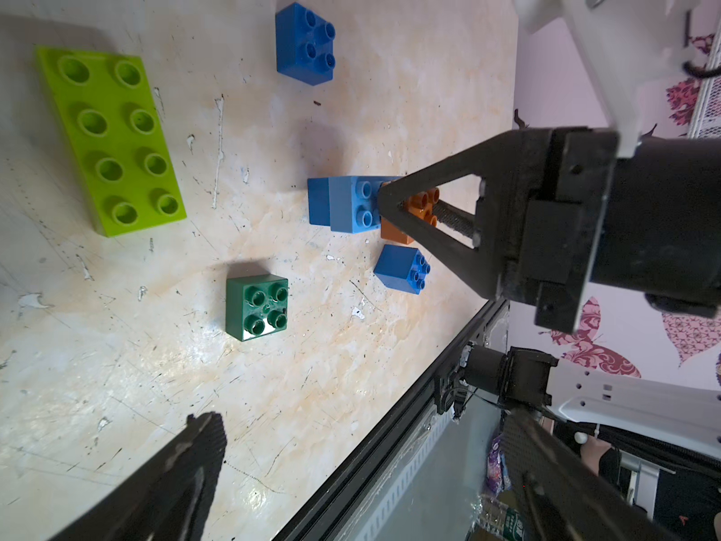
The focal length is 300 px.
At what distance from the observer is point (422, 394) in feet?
1.391

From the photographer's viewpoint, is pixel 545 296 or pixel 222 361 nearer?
pixel 545 296

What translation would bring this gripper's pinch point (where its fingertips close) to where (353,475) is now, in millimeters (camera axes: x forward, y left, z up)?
(222, 7, -151)

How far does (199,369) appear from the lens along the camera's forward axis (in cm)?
17.7

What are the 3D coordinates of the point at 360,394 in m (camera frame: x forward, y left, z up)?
(0.309, 0.000, -0.117)

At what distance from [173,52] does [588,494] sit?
0.214 metres

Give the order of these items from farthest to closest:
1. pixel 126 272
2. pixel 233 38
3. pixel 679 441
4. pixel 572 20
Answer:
pixel 679 441 → pixel 233 38 → pixel 126 272 → pixel 572 20

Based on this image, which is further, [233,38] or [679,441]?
[679,441]

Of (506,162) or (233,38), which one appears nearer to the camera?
(506,162)

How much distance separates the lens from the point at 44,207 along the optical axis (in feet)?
0.388

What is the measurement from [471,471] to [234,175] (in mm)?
748

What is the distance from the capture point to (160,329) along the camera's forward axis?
15.7 centimetres

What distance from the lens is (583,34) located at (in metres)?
0.106

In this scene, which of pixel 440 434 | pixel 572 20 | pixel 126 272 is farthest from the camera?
pixel 440 434

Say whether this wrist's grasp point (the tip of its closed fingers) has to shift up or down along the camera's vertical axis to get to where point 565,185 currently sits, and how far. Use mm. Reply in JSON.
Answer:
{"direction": "up", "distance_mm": 73}

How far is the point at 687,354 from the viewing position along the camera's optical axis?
0.586 m

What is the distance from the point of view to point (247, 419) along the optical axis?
20.8 centimetres

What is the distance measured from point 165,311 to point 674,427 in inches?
17.03

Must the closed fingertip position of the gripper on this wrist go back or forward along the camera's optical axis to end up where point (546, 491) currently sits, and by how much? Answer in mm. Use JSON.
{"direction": "back", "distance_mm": 19}

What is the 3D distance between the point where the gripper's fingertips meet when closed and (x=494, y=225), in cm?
9.0

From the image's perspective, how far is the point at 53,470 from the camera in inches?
5.25

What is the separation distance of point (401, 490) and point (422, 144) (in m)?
0.406

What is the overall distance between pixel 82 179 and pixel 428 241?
0.152 metres

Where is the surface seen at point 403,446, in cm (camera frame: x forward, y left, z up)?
(39.3, -5.4, -20.9)

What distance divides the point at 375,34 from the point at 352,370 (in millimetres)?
282

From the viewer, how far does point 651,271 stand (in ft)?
0.361

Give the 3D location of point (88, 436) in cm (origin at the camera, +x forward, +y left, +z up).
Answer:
(14.1, 12.5, -7.1)
